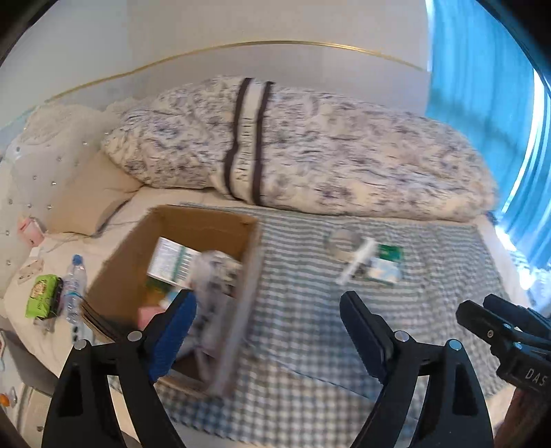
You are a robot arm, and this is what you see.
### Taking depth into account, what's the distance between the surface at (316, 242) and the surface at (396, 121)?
~25.3 inches.

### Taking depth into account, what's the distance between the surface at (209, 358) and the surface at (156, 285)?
~6.0 inches.

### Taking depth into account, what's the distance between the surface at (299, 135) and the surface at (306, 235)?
~16.5 inches.

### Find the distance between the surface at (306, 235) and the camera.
~20.8 inches.

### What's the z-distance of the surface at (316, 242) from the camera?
~20.0 inches.

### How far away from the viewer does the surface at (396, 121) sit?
~25.6 inches.

